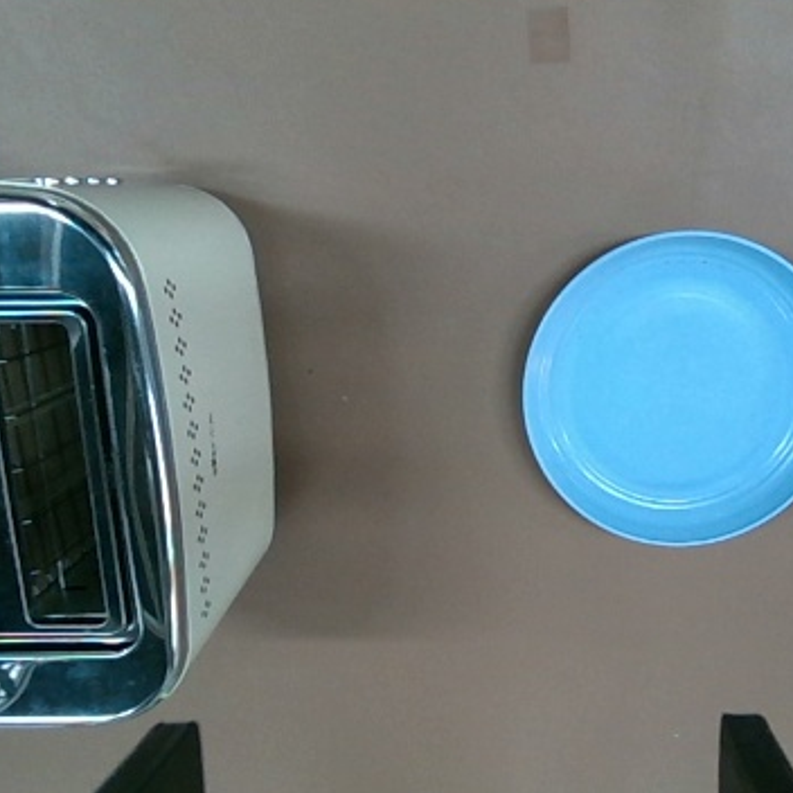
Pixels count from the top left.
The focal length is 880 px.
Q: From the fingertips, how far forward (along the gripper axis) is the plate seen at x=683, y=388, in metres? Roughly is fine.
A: About 0.39 metres
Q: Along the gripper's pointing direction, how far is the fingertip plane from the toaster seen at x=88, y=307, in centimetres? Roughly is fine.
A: About 20 centimetres
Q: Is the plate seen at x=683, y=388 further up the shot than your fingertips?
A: Yep
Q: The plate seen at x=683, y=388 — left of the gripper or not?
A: Nope
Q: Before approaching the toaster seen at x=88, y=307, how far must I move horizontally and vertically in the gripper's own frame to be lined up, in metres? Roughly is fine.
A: 0.17 metres left, then 0.09 metres up
